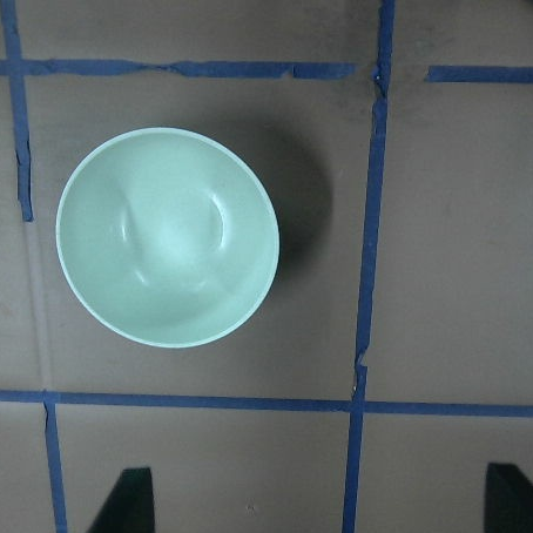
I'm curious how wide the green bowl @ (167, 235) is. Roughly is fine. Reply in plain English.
Looks like 14 centimetres.

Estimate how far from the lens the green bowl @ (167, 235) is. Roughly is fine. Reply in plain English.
Somewhere near 38 centimetres.

